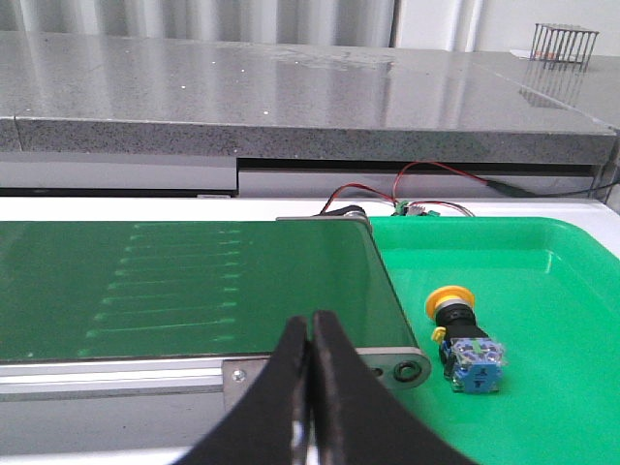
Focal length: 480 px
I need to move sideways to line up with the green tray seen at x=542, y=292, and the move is 21 cm right.
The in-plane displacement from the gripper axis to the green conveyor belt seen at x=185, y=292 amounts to 8 cm left and 8 cm down.
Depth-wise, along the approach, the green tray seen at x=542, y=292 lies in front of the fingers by 29 cm.
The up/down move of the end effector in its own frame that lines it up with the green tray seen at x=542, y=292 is 14 cm down.
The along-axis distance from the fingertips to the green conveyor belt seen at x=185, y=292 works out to 17 cm.
